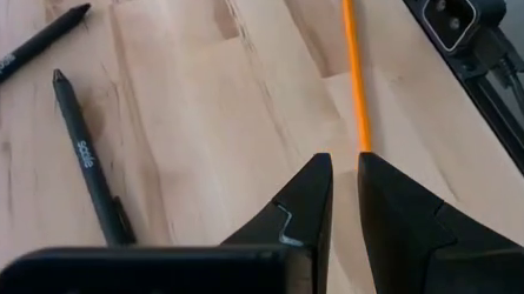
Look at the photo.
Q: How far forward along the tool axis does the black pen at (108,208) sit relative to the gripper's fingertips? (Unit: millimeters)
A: The axial distance from the jaws to the black pen at (108,208) is 83 millimeters.
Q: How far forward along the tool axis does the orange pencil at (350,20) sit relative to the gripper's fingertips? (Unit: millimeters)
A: The axial distance from the jaws to the orange pencil at (350,20) is 207 millimeters.
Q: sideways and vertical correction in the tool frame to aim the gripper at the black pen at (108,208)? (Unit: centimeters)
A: The sideways and vertical offset from the gripper's axis to the black pen at (108,208) is 12.7 centimeters left and 7.1 centimeters down.
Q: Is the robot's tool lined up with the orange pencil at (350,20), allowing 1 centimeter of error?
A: No
